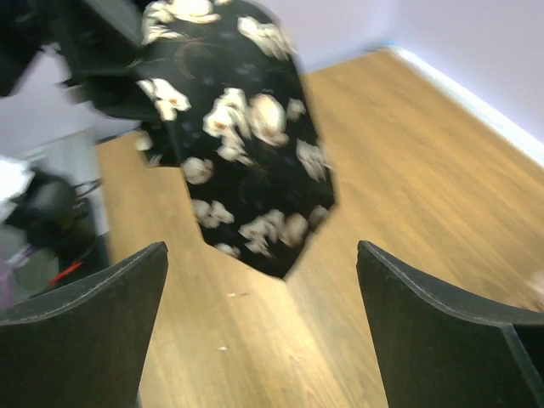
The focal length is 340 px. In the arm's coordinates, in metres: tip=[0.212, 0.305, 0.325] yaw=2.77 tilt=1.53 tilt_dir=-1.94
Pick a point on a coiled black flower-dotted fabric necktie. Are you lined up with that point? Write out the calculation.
Coiled black flower-dotted fabric necktie: at (218, 72)
Where the gripper would land, going straight down: (284, 381)
Error right in the picture ≈ -0.011 m
Error up in the picture ≈ 0.042 m
Picture right, in the arm's axes = (cos(yaw), sin(yaw)) = (cos(2.77), sin(2.77)) = (-0.932, 0.363)
Picture up, in the arm's axes = (-sin(yaw), cos(yaw)) = (-0.363, -0.932)
Move = error right * picture right + error up * picture up = -0.011 * (-0.932, 0.363) + 0.042 * (-0.363, -0.932) = (-0.005, -0.043) m
New position = tip + move = (0.212, 0.305) + (-0.005, -0.043) = (0.207, 0.262) m
Length of the move = sqrt((-0.005)^2 + (-0.043)^2) = 0.043 m
Lined up (within 0.02 m)? 0.043 >= 0.02, so no
